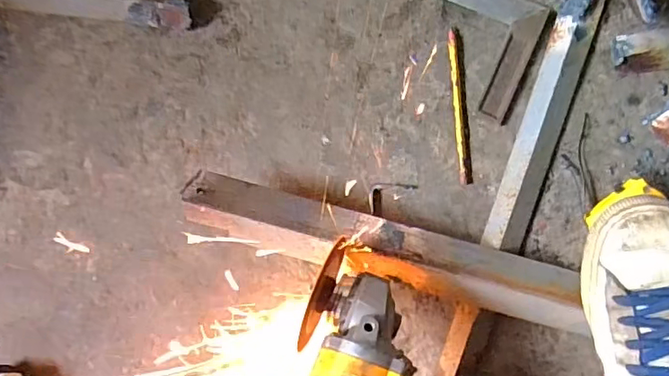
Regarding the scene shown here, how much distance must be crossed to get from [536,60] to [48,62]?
0.472 metres

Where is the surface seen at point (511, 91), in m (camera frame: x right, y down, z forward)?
(0.162, -0.088, 0.490)

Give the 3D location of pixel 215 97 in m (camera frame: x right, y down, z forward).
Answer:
(-0.108, -0.085, 0.553)

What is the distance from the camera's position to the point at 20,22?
0.601 m

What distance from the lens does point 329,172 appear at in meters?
0.533

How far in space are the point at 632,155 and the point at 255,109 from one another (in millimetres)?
353

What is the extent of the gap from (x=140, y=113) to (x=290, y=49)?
0.157m

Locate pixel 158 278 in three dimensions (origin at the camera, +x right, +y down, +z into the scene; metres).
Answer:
(-0.168, 0.090, 0.579)

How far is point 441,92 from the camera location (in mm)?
506

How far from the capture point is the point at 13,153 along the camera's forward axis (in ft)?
2.010

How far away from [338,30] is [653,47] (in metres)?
0.283

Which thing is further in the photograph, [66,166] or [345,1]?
[66,166]

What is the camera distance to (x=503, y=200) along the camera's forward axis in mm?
488

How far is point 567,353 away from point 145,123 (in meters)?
0.455

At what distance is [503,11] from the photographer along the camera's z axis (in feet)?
1.620

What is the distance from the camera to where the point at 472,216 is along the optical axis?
50.6cm

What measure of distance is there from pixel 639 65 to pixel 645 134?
61 millimetres

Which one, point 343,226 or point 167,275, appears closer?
point 343,226

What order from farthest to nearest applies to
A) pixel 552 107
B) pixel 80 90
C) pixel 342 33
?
pixel 80 90, pixel 342 33, pixel 552 107

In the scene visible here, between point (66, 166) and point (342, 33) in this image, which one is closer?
point (342, 33)

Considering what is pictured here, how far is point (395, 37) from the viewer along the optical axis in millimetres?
519

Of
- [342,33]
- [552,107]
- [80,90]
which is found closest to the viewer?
[552,107]

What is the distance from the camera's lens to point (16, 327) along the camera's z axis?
0.623 m
